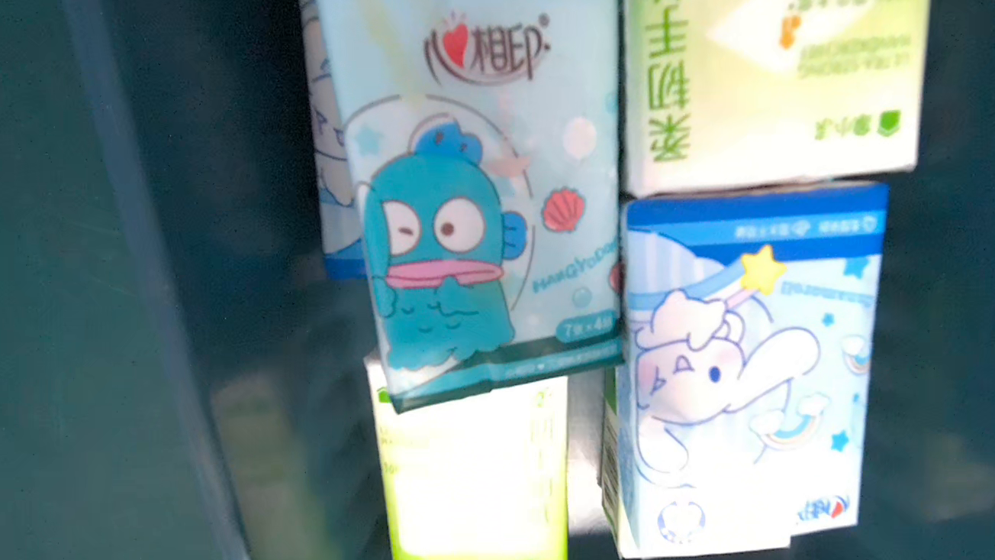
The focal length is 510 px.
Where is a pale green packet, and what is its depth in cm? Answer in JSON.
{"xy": [472, 455], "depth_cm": 14.0}
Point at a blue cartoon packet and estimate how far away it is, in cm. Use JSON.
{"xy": [472, 73], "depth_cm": 9.4}
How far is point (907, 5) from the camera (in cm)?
8.9
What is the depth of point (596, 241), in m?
0.104
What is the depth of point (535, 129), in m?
0.098
